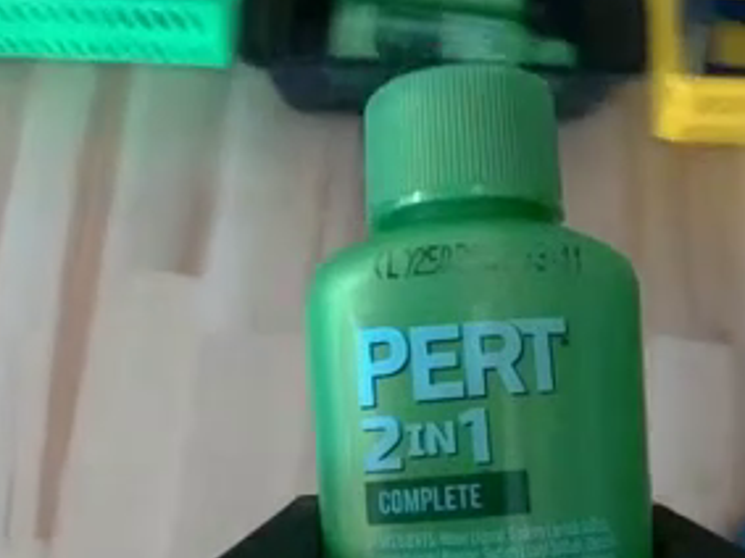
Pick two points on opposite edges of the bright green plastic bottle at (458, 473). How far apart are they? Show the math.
Actual size ~ 3.4 cm
Opposite edges: (321, 480), (642, 464)
Size in pixels = sqrt((642 - 321)**2 + (480 - 464)**2) = 321 px
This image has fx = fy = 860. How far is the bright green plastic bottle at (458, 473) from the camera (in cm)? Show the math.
Depth = focal length * actual size / size in pixels = 860 * 3.4 / 321 = 9.1 cm
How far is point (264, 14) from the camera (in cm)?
32.9
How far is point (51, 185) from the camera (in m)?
0.358
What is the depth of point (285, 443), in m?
0.331
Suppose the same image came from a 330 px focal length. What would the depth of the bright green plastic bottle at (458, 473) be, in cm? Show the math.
Depth = focal length * actual size / size in pixels = 330 * 3.4 / 321 = 3.5 cm
